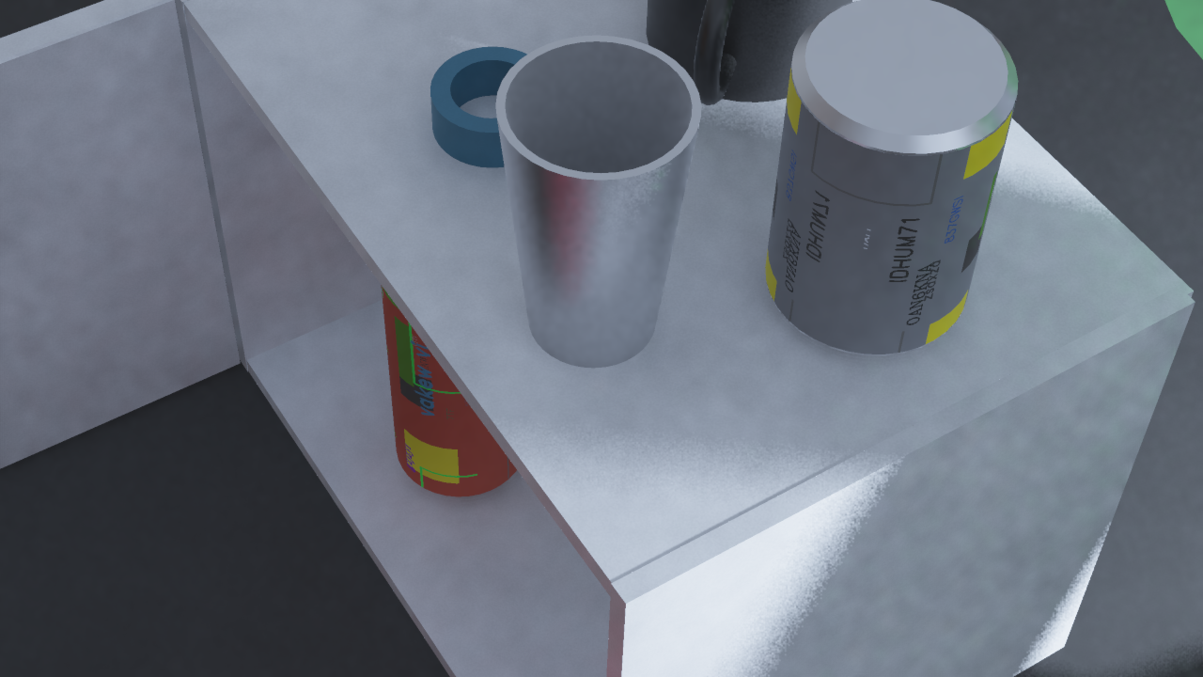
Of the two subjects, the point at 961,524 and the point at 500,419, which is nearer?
the point at 500,419

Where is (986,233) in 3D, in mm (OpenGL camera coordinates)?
(144, 39, -773)

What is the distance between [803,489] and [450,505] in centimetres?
31.1

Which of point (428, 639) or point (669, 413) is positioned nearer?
point (669, 413)

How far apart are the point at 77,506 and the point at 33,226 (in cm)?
15.6

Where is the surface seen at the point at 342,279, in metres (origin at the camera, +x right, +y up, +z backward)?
(-0.129, 0.029, -1.024)

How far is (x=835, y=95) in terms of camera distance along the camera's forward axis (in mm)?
660

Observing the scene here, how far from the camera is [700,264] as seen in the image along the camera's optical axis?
0.760 m

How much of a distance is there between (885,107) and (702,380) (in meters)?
0.125

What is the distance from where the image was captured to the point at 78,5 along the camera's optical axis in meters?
1.201

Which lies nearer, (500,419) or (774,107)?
(500,419)

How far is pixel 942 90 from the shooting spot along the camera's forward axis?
0.663 meters

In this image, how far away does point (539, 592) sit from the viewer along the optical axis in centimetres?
94.3

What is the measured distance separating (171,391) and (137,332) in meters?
0.053

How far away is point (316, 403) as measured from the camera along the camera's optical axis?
1009 mm

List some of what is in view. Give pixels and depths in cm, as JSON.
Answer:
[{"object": "cup", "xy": [596, 219], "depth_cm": 65.6}]

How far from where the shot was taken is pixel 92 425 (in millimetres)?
1003

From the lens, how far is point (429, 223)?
0.770m
